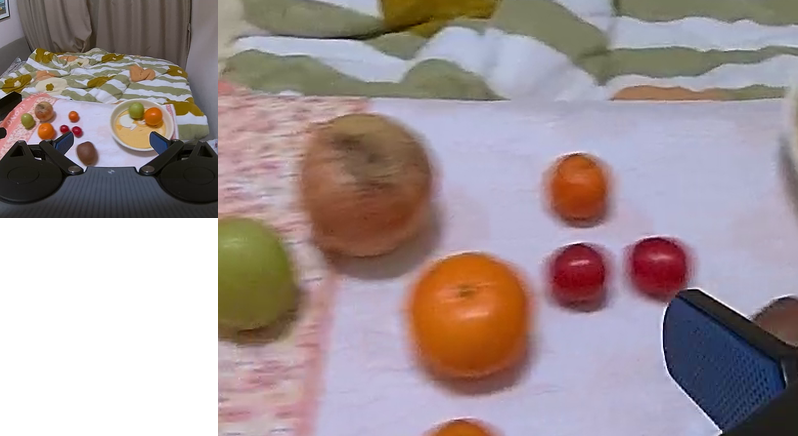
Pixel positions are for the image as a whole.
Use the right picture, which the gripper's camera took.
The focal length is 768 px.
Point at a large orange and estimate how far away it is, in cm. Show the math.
Location: (470, 316)
Opposite edges: (470, 254), (470, 383)
Apparent size = 383 - 254 = 129 px
True size ≈ 5.8 cm
Distance = focal length × true size / apparent size = 768 × 5.8 / 129 = 34.5 cm
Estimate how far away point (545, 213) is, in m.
0.420
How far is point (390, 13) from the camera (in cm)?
87.0
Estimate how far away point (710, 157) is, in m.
0.450
